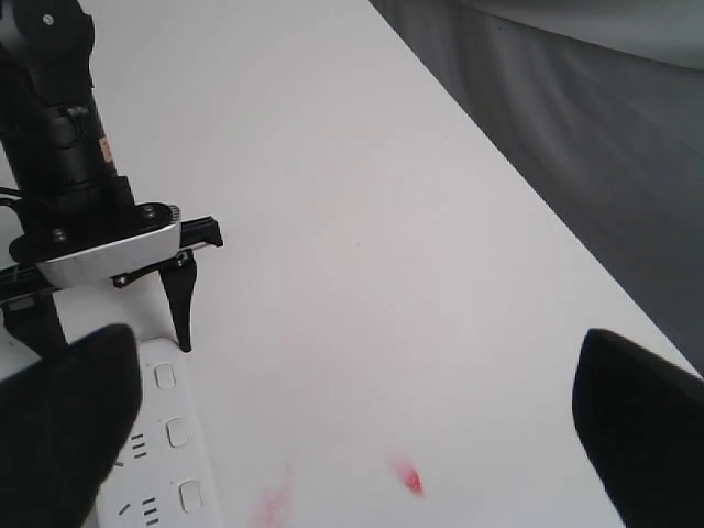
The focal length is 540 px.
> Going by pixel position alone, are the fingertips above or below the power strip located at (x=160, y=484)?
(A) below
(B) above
B
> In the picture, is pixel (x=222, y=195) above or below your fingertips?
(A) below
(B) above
B
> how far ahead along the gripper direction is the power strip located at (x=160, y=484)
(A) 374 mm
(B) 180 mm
B
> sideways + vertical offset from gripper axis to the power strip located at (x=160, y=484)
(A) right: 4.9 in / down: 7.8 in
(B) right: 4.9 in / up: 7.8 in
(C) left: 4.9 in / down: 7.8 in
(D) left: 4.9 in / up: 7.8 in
C
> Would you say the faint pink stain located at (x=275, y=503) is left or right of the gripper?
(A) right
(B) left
B
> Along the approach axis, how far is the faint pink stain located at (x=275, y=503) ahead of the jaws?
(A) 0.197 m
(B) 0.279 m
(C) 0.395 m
A
